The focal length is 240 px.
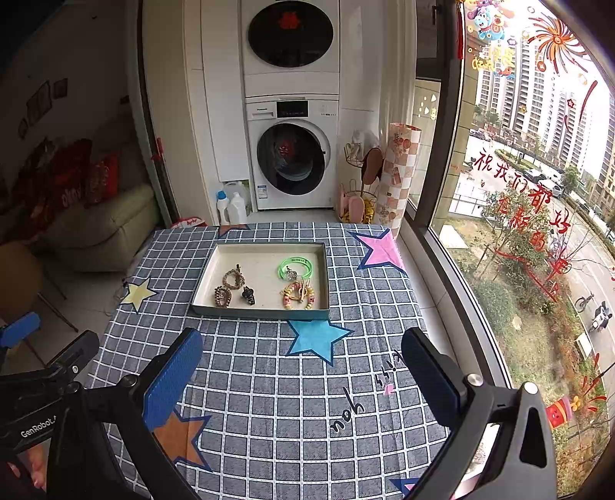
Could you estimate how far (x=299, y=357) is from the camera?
409mm

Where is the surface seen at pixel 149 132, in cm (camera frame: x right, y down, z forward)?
(-87.8, -75.2, 101.1)

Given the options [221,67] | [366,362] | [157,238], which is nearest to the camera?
[366,362]

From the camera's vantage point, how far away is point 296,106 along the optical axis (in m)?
1.22

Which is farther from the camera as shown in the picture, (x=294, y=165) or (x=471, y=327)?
(x=294, y=165)

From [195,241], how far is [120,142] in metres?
1.45

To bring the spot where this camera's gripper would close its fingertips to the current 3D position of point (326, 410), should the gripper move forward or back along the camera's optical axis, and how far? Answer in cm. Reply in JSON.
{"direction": "forward", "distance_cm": 20.6}

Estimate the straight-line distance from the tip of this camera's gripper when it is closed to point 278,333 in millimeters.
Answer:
337

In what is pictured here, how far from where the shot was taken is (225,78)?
107.5 cm

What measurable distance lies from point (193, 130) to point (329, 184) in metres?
0.98

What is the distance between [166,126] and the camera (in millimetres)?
993

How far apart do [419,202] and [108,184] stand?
2.10m

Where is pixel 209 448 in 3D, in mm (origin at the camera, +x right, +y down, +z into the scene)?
(-150, 304, 277)

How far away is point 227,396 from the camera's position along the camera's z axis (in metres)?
0.35

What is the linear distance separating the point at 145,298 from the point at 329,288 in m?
0.46

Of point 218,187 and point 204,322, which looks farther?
point 218,187

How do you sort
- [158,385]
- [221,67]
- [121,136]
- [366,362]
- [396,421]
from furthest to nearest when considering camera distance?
[121,136]
[221,67]
[366,362]
[396,421]
[158,385]

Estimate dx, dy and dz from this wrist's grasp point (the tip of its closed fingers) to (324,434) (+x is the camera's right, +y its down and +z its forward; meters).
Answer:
(0.036, 0.237, 0.175)

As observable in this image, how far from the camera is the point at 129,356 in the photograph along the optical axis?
385 millimetres

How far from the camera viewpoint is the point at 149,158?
3.668 feet

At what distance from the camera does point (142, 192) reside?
46.88 inches

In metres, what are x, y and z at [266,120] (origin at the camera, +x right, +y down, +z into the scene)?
(-0.214, -0.886, 1.283)

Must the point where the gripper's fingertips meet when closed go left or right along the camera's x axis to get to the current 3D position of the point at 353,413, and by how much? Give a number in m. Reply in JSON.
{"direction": "right", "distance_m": 0.086}

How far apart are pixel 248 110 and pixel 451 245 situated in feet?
4.77

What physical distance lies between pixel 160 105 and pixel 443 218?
171.1cm

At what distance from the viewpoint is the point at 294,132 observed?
127.8 cm

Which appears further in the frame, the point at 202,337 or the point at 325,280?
the point at 325,280
